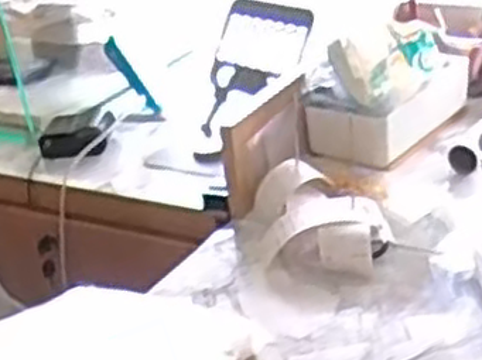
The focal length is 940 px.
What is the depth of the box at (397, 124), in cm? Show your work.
Edge pixels: (308, 147), (468, 94)
Physical size ≈ 23.6 cm
Size in pixels = √((468 - 308)² + (147 - 94)²) = 169 px
Depth = focal length · physical size / size in pixels = 940 · 23.6 / 169 = 131.3 cm
